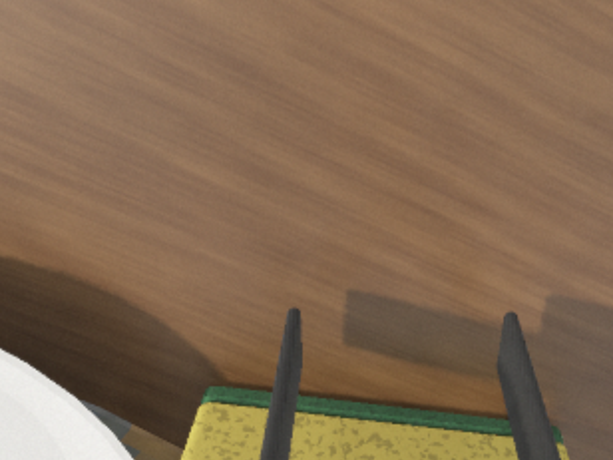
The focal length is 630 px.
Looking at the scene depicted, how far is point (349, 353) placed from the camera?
0.195 meters

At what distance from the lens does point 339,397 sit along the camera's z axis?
20.4 centimetres

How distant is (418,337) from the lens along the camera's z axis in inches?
7.45

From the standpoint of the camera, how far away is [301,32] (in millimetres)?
148

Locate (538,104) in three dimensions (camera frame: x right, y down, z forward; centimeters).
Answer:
(5.7, -3.1, 15.0)

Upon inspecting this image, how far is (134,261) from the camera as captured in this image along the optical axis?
18.6cm

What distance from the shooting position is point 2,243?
187 mm

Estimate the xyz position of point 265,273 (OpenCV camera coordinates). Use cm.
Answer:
(-1.1, 1.2, 18.3)

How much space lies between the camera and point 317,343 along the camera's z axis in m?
0.194

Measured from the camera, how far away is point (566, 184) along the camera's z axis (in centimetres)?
16.0

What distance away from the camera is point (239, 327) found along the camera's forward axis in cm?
19.4
